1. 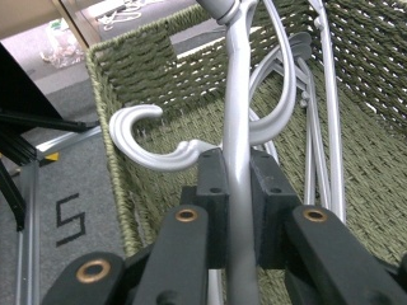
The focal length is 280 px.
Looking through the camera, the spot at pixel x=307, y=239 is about 61 millimetres away.
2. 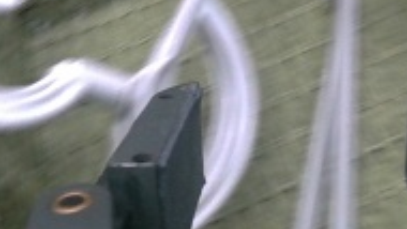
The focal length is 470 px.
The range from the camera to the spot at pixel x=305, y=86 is 253 millimetres.
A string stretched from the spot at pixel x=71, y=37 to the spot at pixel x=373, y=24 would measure 188 millimetres.
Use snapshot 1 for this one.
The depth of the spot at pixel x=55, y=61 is 1685 millimetres.
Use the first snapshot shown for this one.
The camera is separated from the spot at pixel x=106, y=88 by 265 millimetres.
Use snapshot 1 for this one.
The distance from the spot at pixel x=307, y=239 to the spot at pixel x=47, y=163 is 1343 millimetres.
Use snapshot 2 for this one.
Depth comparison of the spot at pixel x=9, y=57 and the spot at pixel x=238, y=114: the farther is the spot at pixel x=9, y=57.
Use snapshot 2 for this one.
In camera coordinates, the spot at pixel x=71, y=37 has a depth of 306 millimetres.
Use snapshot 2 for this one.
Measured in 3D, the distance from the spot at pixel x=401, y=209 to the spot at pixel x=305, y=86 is 82 millimetres.
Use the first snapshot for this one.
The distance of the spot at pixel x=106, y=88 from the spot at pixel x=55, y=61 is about 1707 millimetres.
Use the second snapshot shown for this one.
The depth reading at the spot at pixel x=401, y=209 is 212 millimetres.
